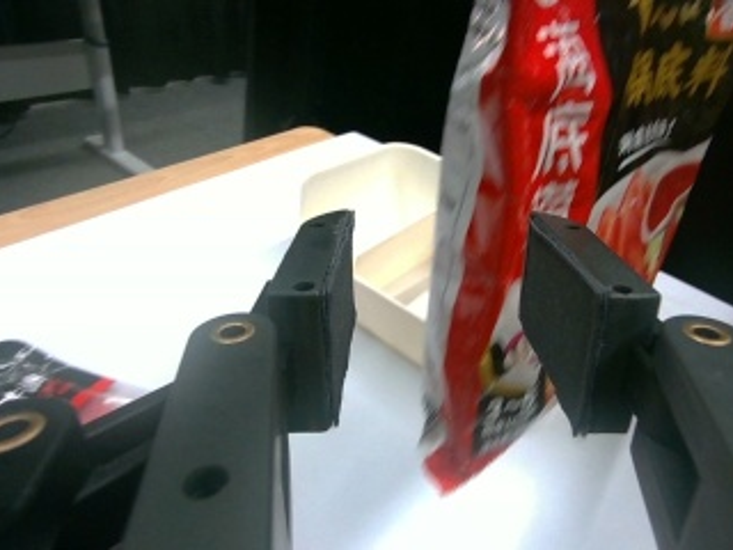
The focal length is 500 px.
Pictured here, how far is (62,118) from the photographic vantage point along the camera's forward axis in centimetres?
205.9

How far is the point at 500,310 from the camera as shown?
0.146 metres

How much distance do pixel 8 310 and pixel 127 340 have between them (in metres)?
0.083

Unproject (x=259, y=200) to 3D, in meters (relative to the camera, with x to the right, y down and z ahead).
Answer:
(-0.105, -0.075, 0.510)

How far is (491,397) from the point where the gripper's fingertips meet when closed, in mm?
73

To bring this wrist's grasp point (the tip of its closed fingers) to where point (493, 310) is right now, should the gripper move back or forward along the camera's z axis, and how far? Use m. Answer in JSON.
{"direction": "forward", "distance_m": 0.040}

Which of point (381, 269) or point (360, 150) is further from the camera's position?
point (360, 150)

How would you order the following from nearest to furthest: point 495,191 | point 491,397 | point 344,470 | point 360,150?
point 495,191 < point 491,397 < point 344,470 < point 360,150

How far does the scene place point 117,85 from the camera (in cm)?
225.3

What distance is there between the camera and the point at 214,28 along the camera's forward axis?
2443 millimetres

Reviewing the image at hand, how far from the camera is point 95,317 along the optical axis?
0.357 m

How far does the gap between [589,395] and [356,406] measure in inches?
10.11

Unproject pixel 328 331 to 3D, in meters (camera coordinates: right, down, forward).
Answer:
(-0.006, 0.009, 0.082)

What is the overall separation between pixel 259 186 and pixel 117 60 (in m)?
2.078

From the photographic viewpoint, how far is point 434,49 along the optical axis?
124.5 centimetres

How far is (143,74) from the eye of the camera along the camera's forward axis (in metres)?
2.305

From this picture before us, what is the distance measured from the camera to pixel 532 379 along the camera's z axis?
163 millimetres

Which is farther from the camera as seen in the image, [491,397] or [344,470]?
[344,470]

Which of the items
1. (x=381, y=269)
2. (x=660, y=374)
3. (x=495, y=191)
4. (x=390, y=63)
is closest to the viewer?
(x=660, y=374)

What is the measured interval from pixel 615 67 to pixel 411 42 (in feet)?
4.131

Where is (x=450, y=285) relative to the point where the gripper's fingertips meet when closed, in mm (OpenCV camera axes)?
(12, 8, 44)

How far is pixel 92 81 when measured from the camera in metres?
1.656

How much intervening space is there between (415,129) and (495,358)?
4.190 ft

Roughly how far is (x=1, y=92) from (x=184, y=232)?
149.7 centimetres

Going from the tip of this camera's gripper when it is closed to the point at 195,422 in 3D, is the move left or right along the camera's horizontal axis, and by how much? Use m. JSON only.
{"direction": "left", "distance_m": 0.033}

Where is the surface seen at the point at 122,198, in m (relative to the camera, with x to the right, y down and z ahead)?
(-0.235, -0.074, 0.501)

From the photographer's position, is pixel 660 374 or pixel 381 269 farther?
pixel 381 269
